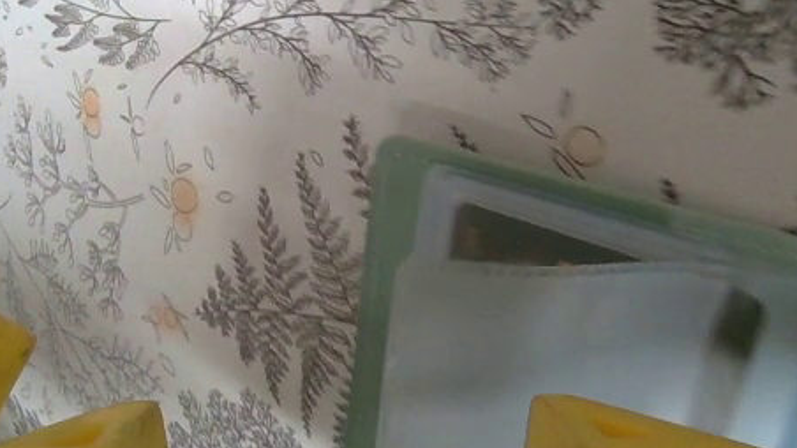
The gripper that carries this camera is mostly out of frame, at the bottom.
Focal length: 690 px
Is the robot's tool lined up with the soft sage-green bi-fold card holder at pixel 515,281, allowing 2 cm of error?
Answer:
no
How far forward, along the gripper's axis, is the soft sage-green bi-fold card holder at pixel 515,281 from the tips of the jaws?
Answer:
about 3.7 cm
